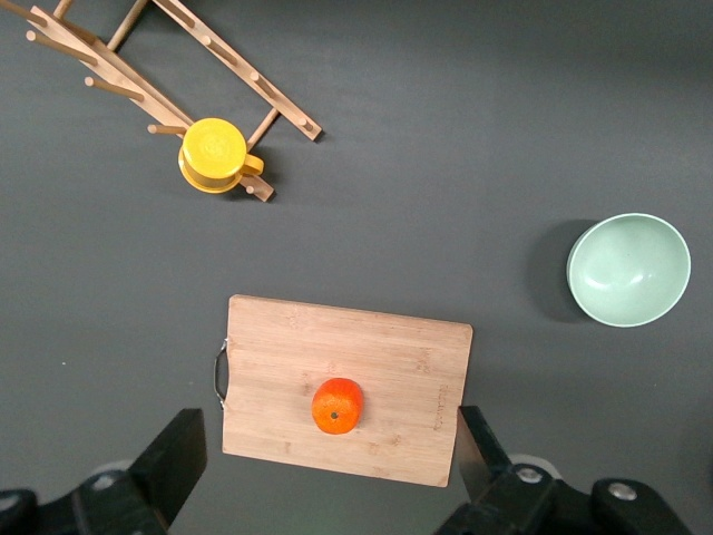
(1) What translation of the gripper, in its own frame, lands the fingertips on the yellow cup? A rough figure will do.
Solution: left by 0.15 metres, up by 0.16 metres and forward by 0.32 metres
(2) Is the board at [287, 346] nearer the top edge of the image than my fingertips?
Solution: yes
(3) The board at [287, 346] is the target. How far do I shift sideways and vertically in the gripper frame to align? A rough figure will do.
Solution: left by 0.09 metres and down by 0.08 metres
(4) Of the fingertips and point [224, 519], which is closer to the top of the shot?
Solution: the fingertips
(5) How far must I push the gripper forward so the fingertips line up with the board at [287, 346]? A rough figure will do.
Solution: roughly 0.43 metres
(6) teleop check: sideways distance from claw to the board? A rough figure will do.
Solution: left by 0.09 metres
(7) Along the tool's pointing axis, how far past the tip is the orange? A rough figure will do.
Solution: roughly 0.37 metres
